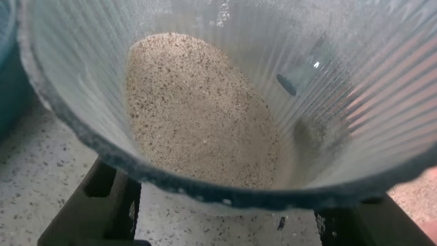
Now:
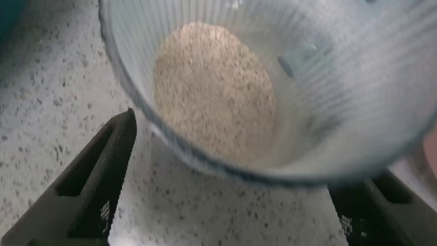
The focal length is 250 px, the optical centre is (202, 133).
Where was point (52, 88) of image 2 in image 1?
[55, 153]
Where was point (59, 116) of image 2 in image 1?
[61, 175]
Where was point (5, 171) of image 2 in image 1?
[19, 222]
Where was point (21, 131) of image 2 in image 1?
[32, 189]
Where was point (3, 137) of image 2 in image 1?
[17, 195]
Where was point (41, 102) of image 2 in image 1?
[46, 164]
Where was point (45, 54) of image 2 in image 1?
[49, 124]
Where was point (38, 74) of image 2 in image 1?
[44, 141]
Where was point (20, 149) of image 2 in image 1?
[30, 204]
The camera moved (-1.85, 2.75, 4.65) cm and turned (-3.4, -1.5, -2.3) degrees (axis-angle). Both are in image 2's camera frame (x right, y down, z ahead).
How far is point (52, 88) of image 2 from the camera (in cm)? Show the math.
Match in image 1: (55, 153)
Lens distortion: small
Without the rotation = (55, 153) rotated by (3.4, 1.5, 2.3) degrees = (64, 132)
Parallax in y = 132 − 88 = 44 px
Pixels from centre = 132 − 133 = -1 px
Depth = (focal length × move down − pixels from centre × move ahead) / parallax = (250 × 2.75 − (-1) × 4.65) / 44 = (687.5 − (-4.65)) / 44 = 692.15 / 44 = 15.7 cm
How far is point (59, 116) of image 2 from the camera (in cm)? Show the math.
Match in image 1: (61, 175)
Lens distortion: small
Without the rotation = (61, 175) rotated by (3.4, 1.5, 2.3) degrees = (69, 154)
Parallax in y = 154 − 116 = 38 px
Pixels from centre = 154 − 133 = 21 px
Depth = (focal length × move down − pixels from centre × move ahead) / parallax = (250 × 2.75 − 21 × 4.65) / 38 = (687.5 − 97.65) / 38 = 589.85 / 38 = 15.5 cm
